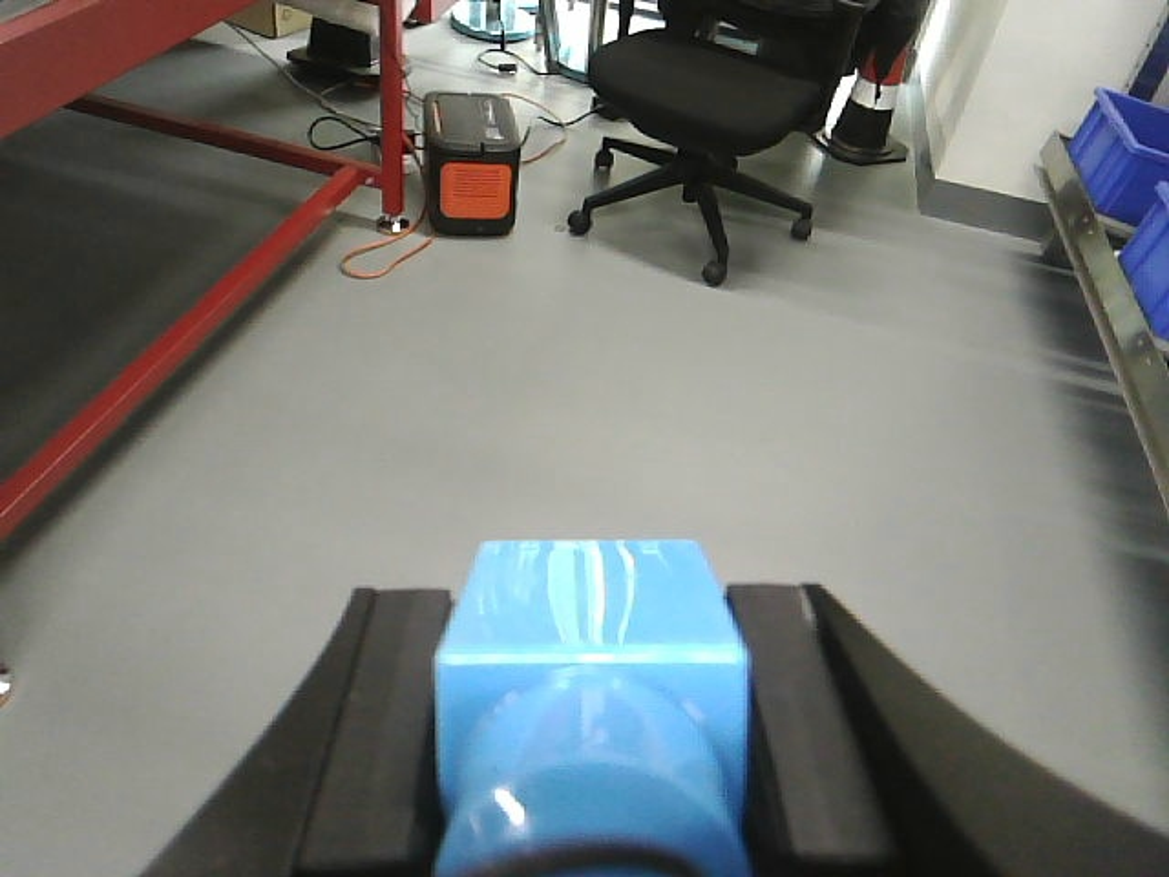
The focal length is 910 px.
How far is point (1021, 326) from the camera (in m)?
2.24
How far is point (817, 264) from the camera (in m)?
2.35
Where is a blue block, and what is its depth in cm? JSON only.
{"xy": [594, 665], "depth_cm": 9.3}
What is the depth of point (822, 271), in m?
2.32
